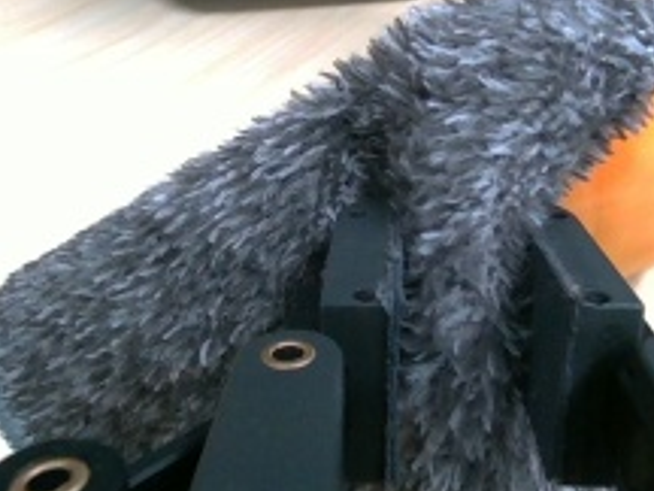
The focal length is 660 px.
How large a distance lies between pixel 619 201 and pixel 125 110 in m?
0.24

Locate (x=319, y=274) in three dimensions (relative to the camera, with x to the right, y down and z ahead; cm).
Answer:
(-0.1, 0.5, 10.7)

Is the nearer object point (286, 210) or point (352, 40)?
point (286, 210)

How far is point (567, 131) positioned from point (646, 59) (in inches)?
0.82

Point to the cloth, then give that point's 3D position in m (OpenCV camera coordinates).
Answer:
[207, 283], at (-0.019, 0.006, 0.108)

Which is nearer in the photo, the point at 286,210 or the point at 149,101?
the point at 286,210

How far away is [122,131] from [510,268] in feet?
0.89

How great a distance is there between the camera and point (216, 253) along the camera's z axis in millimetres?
108

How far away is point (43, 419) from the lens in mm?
106

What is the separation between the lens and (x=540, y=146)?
9.5 centimetres

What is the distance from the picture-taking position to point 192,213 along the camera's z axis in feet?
0.37

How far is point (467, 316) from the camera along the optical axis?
0.287 feet

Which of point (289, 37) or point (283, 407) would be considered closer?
point (283, 407)

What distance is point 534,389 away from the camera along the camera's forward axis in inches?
3.45

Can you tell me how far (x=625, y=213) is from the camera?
0.674 feet

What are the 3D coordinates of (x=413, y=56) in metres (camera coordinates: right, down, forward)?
(0.015, -0.032, 0.108)

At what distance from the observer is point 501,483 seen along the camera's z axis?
0.09m

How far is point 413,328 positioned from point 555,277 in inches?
0.81
